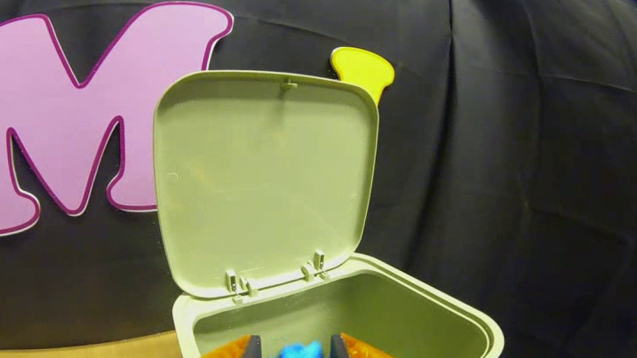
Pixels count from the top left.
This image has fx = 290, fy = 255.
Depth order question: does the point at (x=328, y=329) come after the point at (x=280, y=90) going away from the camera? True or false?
true
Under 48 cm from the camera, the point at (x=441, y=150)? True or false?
false
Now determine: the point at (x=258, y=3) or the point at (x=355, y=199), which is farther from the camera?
the point at (x=258, y=3)
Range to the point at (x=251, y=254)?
21.5 cm
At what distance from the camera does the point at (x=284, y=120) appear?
21.0 cm
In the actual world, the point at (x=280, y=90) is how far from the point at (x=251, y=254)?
14.7 cm
